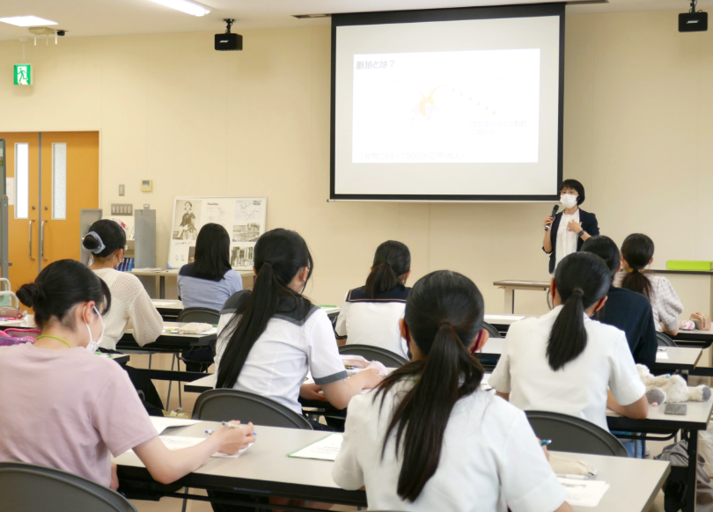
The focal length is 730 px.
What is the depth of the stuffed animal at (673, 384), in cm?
227.9
